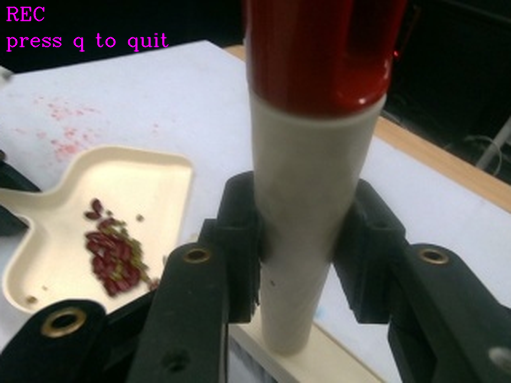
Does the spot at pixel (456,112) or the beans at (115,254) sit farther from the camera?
spot at pixel (456,112)
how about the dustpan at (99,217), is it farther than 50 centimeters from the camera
no
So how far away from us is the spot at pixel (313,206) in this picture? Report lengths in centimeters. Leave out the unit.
7.6
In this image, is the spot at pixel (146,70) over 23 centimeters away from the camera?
yes
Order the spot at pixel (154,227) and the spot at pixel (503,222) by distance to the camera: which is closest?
spot at pixel (154,227)
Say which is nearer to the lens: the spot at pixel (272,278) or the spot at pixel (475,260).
spot at pixel (272,278)
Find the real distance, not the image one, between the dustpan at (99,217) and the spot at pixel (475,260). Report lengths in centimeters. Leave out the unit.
34.3
